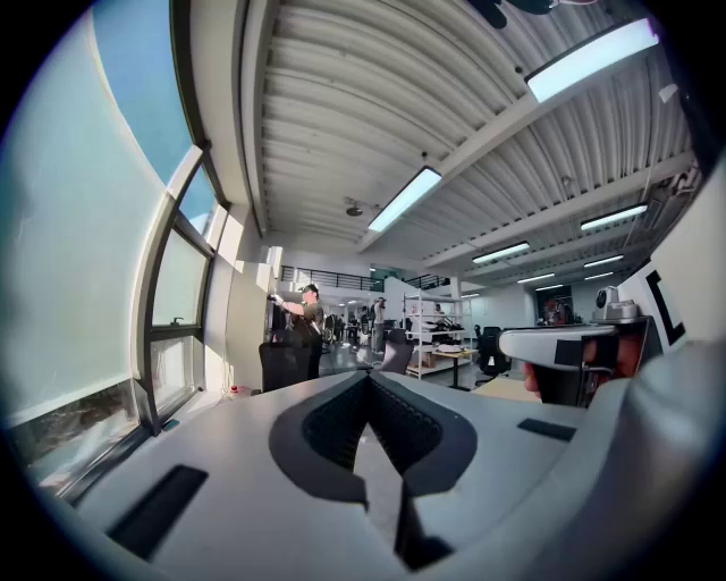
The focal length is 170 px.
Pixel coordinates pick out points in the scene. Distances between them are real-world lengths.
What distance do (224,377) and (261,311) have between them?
2.622 ft

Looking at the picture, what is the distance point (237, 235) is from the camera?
164.4cm

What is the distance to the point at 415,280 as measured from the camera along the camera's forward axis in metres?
5.152

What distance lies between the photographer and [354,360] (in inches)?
150.06

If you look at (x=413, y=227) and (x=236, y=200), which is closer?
(x=236, y=200)

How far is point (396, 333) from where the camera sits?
2034 millimetres

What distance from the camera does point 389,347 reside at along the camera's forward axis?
207.7 cm

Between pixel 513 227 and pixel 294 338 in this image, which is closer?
pixel 294 338

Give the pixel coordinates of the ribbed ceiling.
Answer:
(454, 103)

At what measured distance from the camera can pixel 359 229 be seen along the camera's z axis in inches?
114.15

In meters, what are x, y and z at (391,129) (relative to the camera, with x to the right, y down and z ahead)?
(0.239, -1.364, 1.150)

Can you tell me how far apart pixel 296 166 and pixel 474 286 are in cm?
508.6

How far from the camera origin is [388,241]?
10.671 ft

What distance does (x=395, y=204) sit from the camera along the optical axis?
1725 millimetres

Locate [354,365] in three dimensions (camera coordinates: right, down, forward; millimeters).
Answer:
(-194, 1594, 3389)

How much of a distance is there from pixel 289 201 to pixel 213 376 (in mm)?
2312

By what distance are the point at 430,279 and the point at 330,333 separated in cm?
385.2

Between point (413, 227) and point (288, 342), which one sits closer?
point (288, 342)
